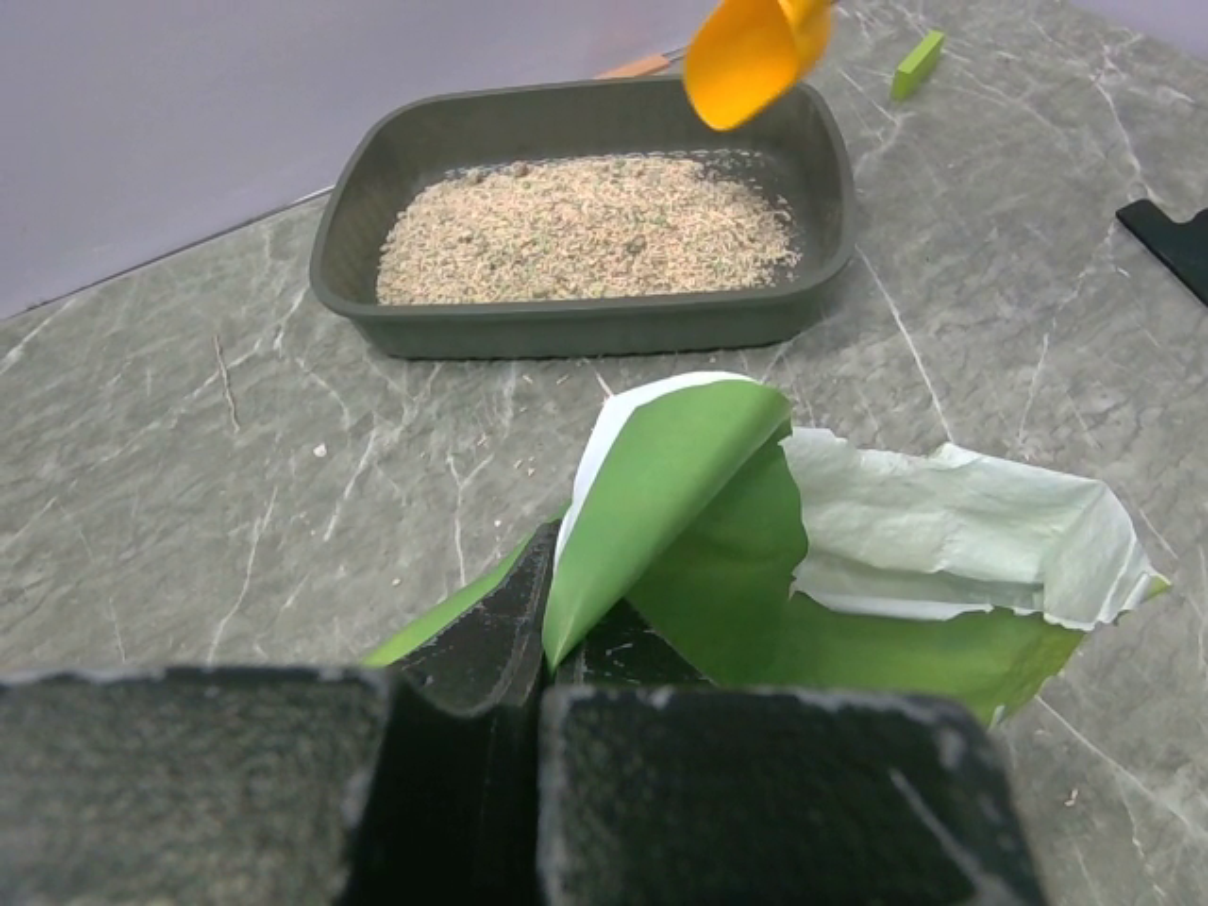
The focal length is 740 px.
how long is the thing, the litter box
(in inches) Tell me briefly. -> close to 14.1 inches
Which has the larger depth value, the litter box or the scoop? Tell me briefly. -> The litter box is further.
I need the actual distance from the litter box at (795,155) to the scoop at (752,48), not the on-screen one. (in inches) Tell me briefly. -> 6.4 inches or so.
